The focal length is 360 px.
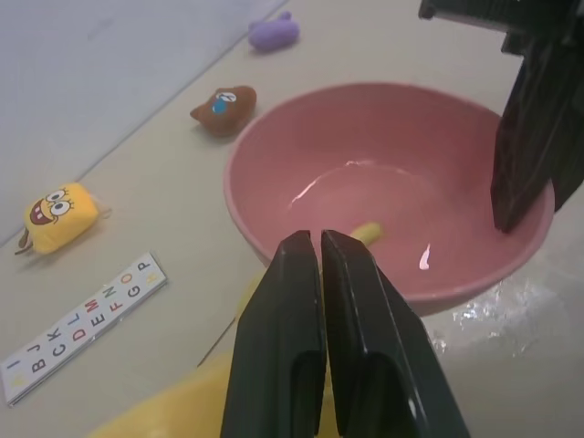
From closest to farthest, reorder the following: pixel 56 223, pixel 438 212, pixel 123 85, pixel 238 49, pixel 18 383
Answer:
pixel 438 212 → pixel 18 383 → pixel 56 223 → pixel 123 85 → pixel 238 49

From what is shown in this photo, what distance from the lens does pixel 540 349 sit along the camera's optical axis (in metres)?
0.28

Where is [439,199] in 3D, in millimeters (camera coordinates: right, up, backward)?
(81, 12, -196)

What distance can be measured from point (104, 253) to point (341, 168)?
1.224 feet

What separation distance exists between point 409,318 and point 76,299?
0.46 meters

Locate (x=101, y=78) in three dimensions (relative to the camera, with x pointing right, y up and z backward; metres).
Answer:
(-0.295, 0.223, -0.556)

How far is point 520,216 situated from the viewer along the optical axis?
5.86 inches

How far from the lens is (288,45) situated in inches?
26.77

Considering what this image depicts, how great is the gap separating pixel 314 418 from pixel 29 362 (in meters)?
0.45

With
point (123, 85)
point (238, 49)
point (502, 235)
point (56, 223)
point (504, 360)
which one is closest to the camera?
point (502, 235)

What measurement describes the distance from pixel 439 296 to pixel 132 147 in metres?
0.59

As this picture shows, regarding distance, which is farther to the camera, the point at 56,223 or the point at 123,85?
the point at 123,85

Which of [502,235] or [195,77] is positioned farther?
[195,77]

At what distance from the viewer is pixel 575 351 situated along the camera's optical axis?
10.95 inches

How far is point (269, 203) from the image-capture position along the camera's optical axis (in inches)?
7.52

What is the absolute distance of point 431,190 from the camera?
0.20 m

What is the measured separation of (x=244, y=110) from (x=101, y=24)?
25.1cm

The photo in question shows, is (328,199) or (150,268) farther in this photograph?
(150,268)

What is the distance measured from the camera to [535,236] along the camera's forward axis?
13.2 centimetres

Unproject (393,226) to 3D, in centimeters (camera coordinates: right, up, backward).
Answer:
(5.5, -0.3, -19.1)

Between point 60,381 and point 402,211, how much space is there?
0.38 m

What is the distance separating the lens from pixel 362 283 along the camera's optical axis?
0.07m

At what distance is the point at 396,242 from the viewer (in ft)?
0.60
